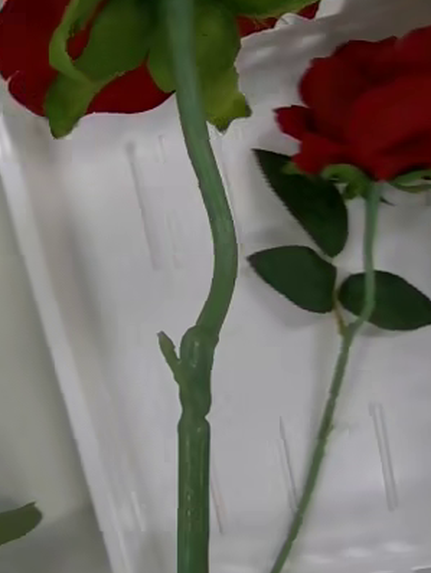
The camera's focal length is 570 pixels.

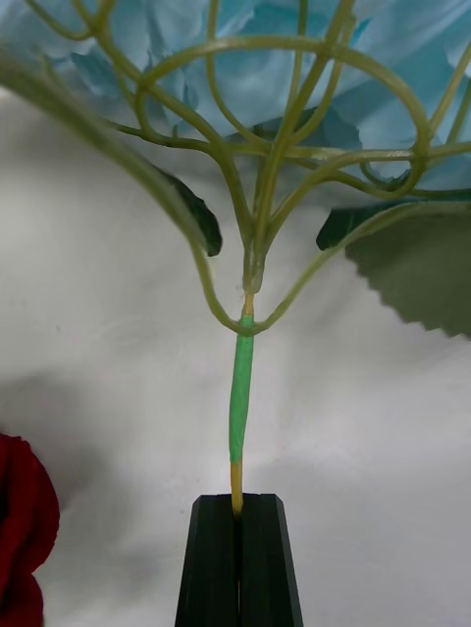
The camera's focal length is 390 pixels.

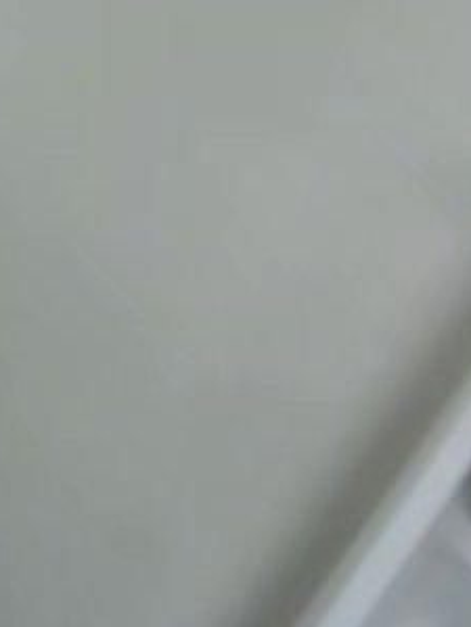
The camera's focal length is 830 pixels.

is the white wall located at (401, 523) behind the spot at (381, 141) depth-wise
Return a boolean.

False

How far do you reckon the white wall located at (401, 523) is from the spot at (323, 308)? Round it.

9 centimeters.

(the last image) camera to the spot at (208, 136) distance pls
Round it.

36 centimeters.

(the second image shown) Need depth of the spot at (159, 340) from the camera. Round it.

12 centimeters.

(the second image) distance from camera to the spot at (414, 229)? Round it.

11 centimeters.

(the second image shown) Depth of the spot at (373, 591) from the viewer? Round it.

12 centimeters.

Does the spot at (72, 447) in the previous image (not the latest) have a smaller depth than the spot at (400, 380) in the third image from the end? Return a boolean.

True

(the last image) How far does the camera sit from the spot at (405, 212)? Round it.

34 centimeters.

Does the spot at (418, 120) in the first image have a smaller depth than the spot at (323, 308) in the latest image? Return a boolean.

True

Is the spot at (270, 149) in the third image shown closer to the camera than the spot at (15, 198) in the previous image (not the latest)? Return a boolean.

False

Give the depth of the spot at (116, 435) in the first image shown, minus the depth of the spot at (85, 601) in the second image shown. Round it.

21 centimeters.

